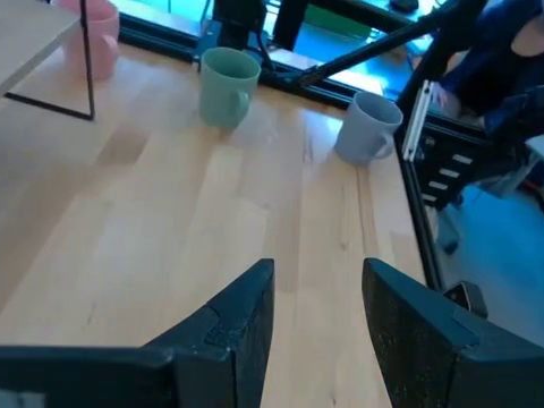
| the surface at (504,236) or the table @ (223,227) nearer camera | the table @ (223,227) |
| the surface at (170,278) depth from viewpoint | 41.0 cm |
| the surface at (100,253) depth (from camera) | 40.7 cm |
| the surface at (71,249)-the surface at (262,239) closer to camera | the surface at (71,249) |
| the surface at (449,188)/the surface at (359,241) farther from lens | the surface at (449,188) |
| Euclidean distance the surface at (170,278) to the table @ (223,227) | 9.8 cm |
